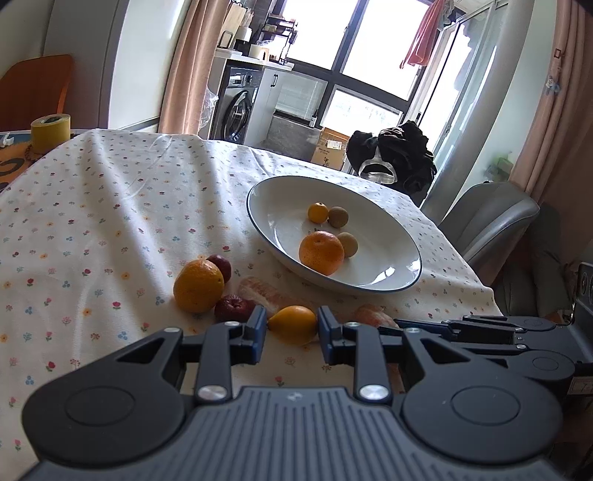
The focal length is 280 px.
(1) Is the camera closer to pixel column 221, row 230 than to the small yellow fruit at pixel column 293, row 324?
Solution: nope
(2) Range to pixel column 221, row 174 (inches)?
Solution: approx. 14.7 in
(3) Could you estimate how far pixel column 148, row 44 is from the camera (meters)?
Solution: approx. 0.687 m
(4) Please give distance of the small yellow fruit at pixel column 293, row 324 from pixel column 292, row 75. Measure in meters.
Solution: approx. 2.935 m
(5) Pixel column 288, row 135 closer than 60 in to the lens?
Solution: nope
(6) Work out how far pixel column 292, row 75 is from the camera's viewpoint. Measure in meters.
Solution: approx. 2.446 m
